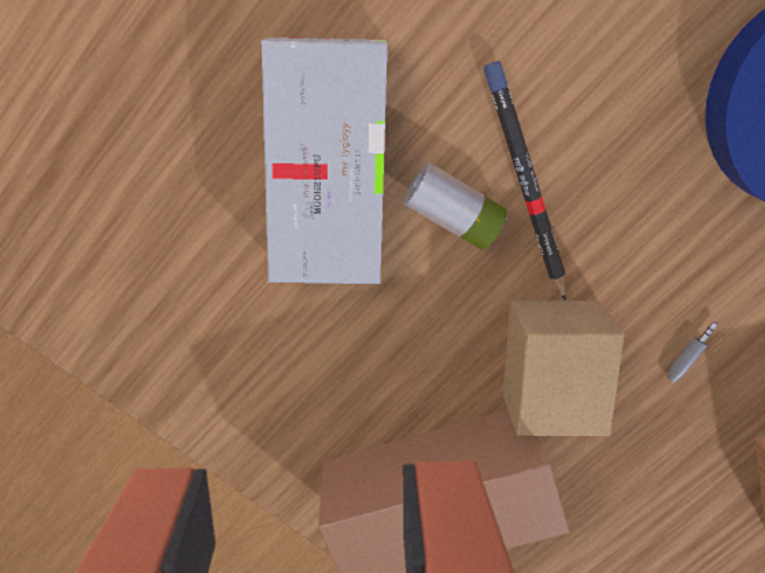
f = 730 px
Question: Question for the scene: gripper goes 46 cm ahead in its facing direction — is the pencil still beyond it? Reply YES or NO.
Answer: NO

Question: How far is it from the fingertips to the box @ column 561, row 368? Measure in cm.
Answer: 30.7 cm

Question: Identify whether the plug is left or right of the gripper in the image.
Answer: right

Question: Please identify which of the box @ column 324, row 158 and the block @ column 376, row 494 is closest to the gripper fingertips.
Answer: the box

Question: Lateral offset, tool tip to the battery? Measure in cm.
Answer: right 5.7 cm

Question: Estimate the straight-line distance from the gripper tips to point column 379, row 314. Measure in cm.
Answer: 32.5 cm

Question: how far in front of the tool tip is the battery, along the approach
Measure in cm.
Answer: 28.1 cm

